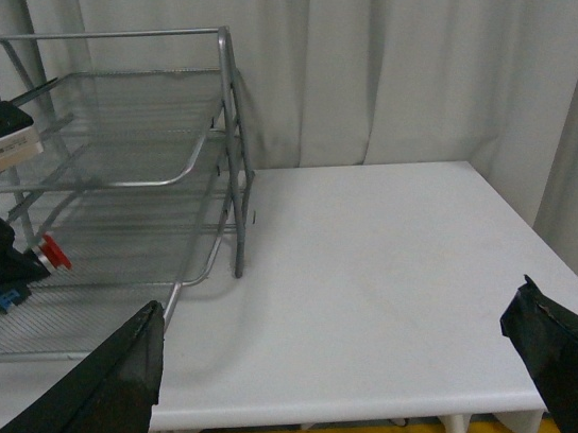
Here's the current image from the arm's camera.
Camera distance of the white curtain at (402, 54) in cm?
64.4 centimetres, roughly.
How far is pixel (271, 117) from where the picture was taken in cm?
Its depth is about 70.3 centimetres.
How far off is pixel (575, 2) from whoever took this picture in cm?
About 57.1 centimetres from the camera.
